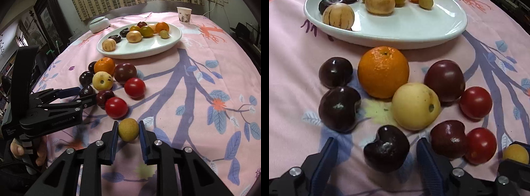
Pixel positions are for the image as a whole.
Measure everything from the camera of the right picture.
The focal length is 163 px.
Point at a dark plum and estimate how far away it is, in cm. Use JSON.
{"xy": [386, 148], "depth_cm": 10.3}
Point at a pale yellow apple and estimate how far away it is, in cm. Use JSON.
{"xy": [415, 106], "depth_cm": 11.2}
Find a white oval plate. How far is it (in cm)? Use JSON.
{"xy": [434, 20], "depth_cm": 23.6}
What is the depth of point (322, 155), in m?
0.091
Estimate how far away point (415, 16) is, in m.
0.238
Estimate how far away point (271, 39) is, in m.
0.202
